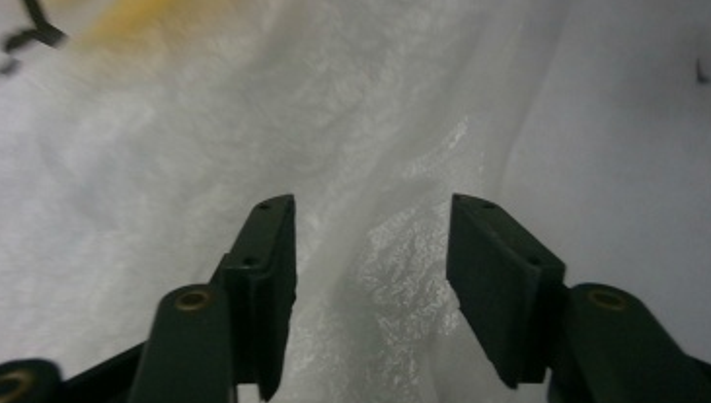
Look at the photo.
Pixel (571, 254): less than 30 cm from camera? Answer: Yes.
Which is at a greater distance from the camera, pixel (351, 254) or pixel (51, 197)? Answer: Pixel (51, 197).
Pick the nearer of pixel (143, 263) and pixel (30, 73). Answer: Pixel (143, 263).
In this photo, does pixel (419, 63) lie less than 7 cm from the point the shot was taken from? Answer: No.
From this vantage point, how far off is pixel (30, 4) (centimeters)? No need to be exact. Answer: About 21 cm.
